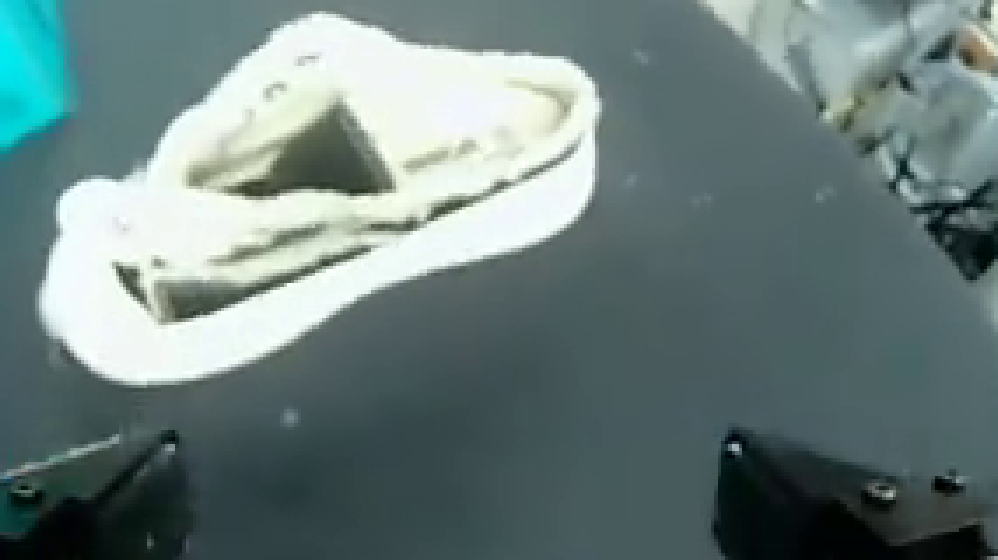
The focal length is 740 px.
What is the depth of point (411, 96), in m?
0.34
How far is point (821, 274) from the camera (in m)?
0.32
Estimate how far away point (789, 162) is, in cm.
35.7
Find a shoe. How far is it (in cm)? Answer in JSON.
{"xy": [351, 166], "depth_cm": 30.0}
